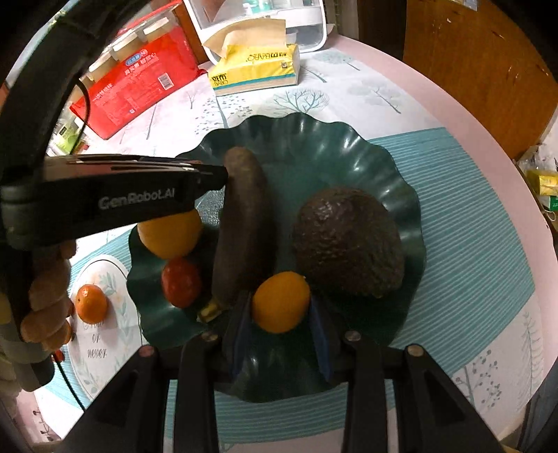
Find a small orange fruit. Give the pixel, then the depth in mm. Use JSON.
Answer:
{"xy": [280, 302], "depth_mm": 105}

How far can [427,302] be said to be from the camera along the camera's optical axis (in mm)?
124

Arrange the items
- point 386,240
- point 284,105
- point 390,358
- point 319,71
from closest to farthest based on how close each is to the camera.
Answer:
1. point 390,358
2. point 386,240
3. point 284,105
4. point 319,71

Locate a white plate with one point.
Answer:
(104, 344)

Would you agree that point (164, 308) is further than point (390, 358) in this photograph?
Yes

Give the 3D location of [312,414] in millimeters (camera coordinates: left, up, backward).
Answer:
(-23, -121, -110)

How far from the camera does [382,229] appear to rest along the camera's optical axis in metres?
0.097

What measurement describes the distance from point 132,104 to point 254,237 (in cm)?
45.5

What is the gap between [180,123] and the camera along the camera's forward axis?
10.56 inches

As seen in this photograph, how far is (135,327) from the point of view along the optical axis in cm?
15.7

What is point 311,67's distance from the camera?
0.276 metres

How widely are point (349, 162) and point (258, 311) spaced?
13.3 cm

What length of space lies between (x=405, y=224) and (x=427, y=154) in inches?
4.47

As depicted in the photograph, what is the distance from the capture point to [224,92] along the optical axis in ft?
0.883

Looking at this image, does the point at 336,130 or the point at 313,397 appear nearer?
the point at 313,397

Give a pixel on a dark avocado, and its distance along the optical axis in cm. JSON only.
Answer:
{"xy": [348, 244], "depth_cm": 9.7}

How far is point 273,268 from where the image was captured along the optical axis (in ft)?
0.476

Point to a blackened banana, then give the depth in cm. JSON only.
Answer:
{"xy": [242, 222], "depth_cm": 13.0}

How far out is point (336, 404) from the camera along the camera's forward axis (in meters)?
0.110

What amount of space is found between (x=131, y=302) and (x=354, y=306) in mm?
200

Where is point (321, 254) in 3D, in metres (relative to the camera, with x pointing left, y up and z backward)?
(-0.020, -0.007, -0.103)

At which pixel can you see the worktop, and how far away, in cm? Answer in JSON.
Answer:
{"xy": [366, 94], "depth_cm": 22.3}

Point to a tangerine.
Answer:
(91,303)
